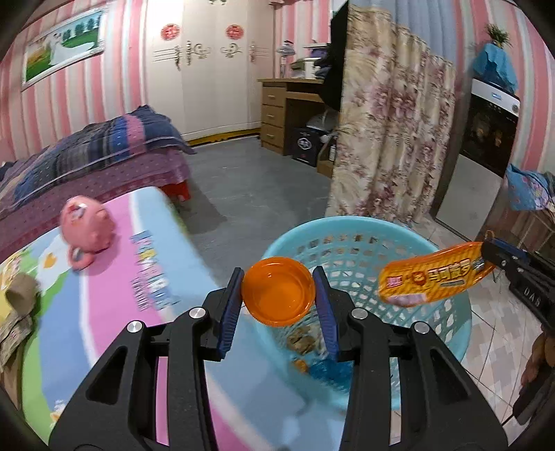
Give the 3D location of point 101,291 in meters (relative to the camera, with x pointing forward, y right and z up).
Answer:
(0.179, -0.209, -0.084)

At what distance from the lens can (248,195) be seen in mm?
1353

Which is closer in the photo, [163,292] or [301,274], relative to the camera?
[301,274]

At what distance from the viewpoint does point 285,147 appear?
1.93 meters

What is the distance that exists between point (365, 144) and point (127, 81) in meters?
2.85

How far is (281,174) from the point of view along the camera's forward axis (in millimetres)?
1617

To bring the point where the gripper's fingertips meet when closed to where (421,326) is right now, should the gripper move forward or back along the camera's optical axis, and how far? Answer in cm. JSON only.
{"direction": "back", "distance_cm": 7.1}

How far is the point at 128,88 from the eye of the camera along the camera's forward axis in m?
1.81

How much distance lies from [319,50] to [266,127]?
38.10 inches

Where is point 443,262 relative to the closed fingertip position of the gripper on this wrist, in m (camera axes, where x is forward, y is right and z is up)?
(0.036, 0.167, -0.007)

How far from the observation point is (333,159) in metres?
1.61

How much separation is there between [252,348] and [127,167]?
972mm

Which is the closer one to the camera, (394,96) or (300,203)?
(394,96)

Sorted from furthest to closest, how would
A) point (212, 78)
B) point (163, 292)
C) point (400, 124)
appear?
1. point (212, 78)
2. point (400, 124)
3. point (163, 292)

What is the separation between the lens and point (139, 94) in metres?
1.95

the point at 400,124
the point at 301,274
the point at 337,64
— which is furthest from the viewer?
the point at 337,64

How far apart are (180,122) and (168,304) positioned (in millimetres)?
2358

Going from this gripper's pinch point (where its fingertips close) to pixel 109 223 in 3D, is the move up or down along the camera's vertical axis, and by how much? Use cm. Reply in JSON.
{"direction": "up", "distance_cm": 3.0}

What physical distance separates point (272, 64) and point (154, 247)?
285.1 cm

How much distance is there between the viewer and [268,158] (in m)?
1.92

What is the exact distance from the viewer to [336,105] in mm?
1141

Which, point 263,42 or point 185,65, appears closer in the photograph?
point 185,65

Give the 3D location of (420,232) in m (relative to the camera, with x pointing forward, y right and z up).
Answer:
(1.074, 0.849, -0.072)

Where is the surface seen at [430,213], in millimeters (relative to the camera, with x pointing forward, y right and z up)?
(1234, 1082, 47)

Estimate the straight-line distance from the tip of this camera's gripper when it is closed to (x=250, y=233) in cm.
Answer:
93.5

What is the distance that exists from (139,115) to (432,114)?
1823 mm

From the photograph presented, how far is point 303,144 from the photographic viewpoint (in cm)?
176.9
